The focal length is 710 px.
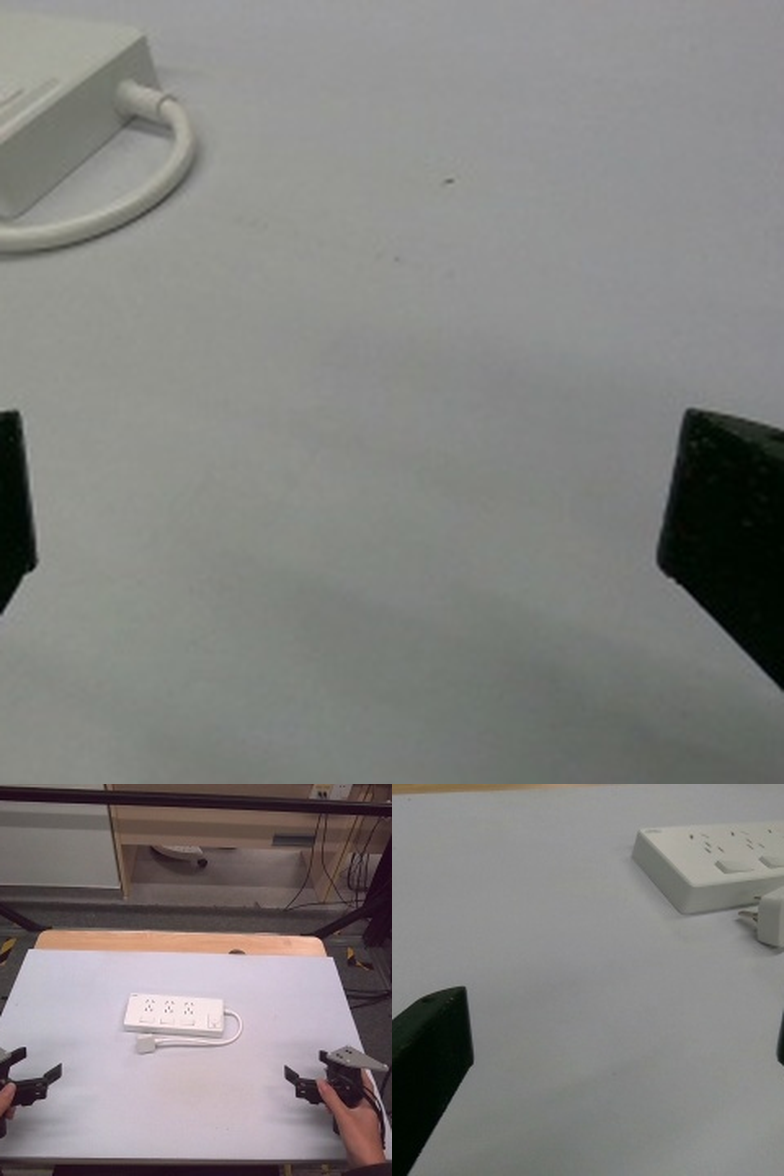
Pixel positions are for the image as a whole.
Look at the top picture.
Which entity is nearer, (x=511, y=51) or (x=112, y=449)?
(x=112, y=449)

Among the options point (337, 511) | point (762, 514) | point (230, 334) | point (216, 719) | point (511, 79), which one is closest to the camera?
point (762, 514)

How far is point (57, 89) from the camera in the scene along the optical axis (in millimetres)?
215

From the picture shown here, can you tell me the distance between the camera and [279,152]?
232 mm

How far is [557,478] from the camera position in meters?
0.150

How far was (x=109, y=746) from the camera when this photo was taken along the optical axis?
11.4 centimetres

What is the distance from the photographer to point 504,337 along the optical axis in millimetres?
176

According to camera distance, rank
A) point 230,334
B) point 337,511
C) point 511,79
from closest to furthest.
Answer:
point 337,511, point 230,334, point 511,79

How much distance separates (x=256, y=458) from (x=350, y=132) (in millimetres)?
135

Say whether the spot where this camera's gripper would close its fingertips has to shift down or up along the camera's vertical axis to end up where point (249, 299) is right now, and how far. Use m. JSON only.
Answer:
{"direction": "up", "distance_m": 0.031}

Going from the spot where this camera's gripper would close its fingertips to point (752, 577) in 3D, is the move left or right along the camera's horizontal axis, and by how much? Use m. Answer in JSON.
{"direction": "right", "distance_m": 0.050}

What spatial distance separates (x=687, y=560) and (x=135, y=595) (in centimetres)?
9.5

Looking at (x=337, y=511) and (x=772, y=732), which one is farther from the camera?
(x=337, y=511)

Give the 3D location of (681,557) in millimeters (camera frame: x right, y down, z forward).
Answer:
(36, 21, 98)

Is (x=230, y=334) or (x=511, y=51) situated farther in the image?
(x=511, y=51)

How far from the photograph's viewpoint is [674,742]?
11.9cm

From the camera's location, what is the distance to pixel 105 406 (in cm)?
16.1

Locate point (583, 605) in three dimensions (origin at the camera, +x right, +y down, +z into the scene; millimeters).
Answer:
(33, 38, 133)

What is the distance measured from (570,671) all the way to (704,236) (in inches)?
4.93

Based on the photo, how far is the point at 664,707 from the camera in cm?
12.2

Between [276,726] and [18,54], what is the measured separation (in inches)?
9.43

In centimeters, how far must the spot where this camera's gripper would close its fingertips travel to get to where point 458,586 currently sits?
4.2

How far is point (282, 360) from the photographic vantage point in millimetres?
171

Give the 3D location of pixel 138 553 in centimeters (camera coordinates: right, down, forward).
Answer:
(-5.1, 3.3, 13.7)

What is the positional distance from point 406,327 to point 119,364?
72 millimetres

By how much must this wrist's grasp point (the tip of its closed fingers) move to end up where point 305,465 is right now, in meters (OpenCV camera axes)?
(-0.010, 0.009, 0.039)

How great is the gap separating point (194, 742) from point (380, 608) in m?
0.040
